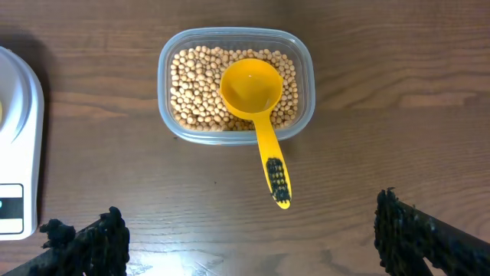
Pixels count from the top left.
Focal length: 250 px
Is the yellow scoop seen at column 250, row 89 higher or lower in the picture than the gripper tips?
higher
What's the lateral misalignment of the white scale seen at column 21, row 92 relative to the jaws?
24.1 cm left
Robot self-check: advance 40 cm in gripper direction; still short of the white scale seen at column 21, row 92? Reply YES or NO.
NO
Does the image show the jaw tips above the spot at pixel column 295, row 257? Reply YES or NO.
YES
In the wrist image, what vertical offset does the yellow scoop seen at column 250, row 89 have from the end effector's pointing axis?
0.5 cm up
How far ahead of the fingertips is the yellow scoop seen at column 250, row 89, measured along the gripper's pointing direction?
19.6 cm
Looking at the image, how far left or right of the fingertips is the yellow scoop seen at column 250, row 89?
0.7 cm right
